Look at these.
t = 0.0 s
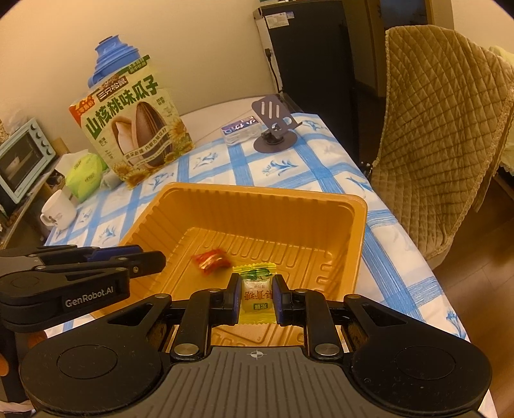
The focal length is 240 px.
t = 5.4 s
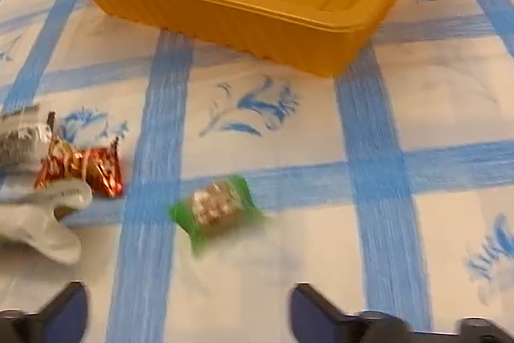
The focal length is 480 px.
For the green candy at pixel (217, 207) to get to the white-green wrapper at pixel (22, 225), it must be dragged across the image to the left.
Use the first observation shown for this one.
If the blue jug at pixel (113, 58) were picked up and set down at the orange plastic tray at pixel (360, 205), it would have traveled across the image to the right.
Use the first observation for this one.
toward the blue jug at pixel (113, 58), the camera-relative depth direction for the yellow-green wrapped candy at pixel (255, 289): farther
